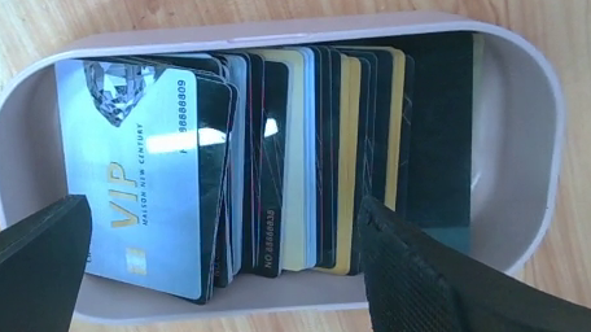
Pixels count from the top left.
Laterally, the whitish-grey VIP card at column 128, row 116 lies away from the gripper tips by 3.1 cm to the left.
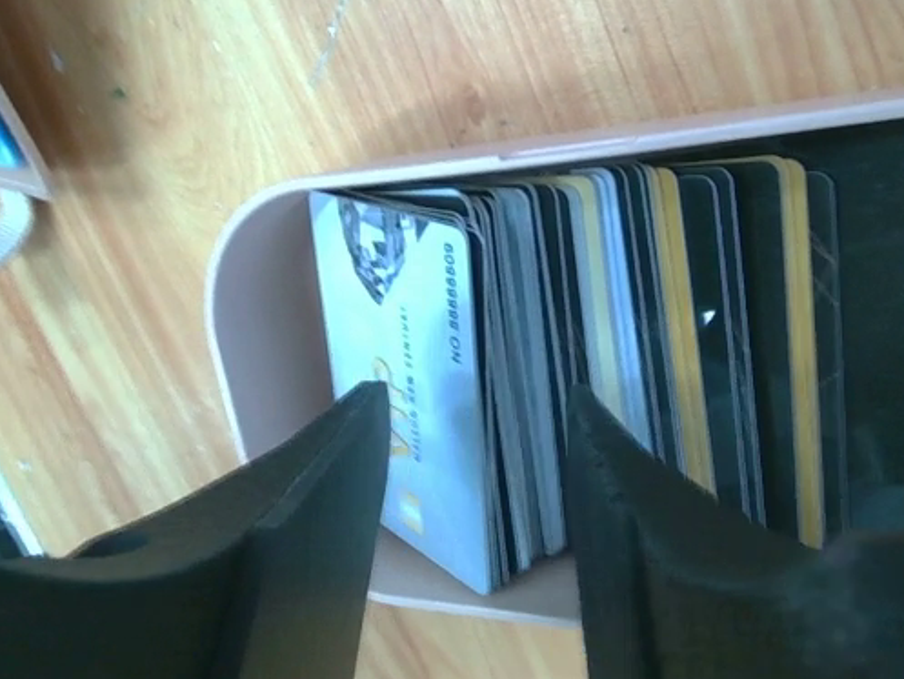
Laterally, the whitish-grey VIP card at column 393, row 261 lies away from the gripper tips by 1.7 cm to the left.
